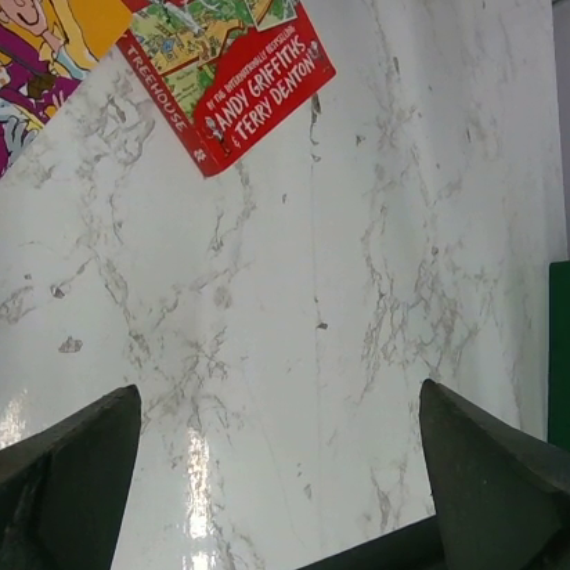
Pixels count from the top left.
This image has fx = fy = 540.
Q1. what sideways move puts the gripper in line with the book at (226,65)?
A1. 0.030 m left

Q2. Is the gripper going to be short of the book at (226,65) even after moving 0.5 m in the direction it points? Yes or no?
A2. no

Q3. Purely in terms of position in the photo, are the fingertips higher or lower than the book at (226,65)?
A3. lower

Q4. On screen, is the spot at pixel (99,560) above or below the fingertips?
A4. below

